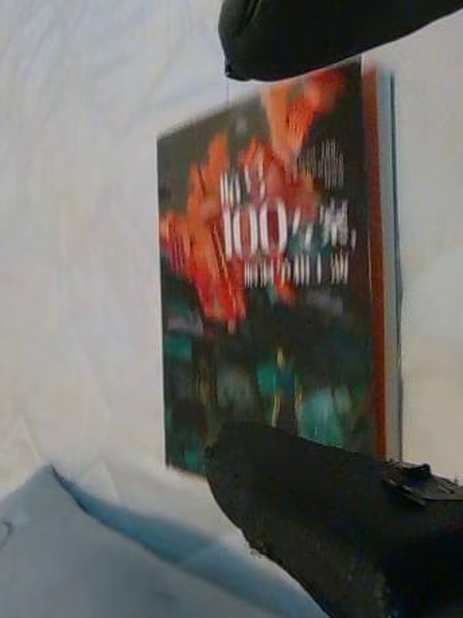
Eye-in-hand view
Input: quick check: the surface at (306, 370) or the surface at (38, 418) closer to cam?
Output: The surface at (306, 370)
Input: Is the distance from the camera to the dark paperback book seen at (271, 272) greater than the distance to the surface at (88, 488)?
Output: Nope
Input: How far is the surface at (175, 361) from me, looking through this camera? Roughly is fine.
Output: About 336 millimetres
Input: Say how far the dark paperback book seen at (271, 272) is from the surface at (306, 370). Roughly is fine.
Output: About 53 millimetres
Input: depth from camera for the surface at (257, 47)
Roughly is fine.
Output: About 89 millimetres
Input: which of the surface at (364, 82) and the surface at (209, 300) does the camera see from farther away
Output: The surface at (209, 300)
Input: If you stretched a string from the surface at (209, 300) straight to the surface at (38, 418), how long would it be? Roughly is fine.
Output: About 238 millimetres
